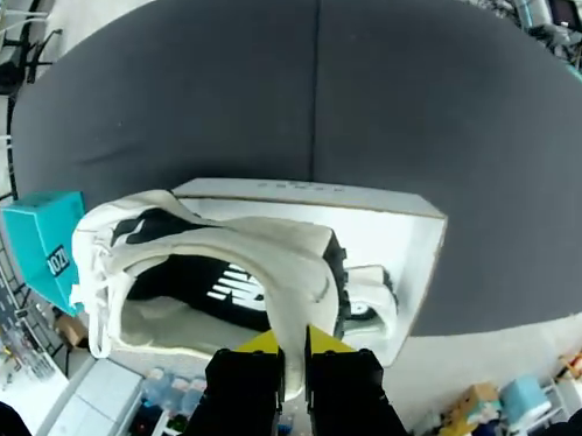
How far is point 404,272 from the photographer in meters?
0.379

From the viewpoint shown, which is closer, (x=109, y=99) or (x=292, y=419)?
(x=109, y=99)

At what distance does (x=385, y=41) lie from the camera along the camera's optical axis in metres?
0.282

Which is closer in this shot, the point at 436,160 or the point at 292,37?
the point at 292,37

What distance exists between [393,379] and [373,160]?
2032 mm

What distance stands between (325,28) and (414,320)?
464 millimetres

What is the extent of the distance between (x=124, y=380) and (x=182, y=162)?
3246 millimetres

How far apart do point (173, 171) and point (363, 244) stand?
0.355 m

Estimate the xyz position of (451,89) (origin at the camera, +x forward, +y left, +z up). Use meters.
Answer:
(0.288, -0.249, 0.208)

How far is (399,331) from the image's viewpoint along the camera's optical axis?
1.142ft

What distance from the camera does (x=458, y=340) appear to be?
1.390 metres

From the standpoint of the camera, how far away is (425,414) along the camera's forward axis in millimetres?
1769

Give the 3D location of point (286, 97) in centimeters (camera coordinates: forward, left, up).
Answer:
(33.7, 0.8, 18.1)

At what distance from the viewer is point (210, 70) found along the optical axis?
0.334 metres

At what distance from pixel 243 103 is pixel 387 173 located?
0.246 metres

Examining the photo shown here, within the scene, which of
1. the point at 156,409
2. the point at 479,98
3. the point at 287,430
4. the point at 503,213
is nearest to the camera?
the point at 479,98

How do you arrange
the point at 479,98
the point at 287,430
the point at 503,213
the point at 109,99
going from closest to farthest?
the point at 479,98, the point at 503,213, the point at 109,99, the point at 287,430

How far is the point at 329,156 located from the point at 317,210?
0.086m

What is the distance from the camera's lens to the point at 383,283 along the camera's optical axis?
0.374 metres

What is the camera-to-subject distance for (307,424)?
77.90 inches

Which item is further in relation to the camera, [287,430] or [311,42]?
[287,430]

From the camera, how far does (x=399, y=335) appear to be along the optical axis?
34.5cm

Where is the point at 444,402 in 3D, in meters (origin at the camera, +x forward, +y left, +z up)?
(1.666, -1.637, -1.927)
